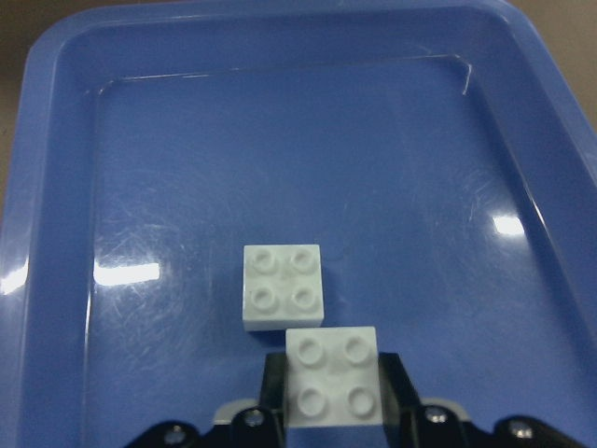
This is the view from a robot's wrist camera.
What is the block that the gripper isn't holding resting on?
It is resting on the bottom of the blue tray.
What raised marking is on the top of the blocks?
Round studs, in a two-by-two pattern.
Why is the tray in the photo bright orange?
It isn't orange; it's blue.
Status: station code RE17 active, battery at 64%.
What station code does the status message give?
The station code is RE17.
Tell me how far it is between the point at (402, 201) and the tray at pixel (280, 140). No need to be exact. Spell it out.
Seventy-one millimetres.
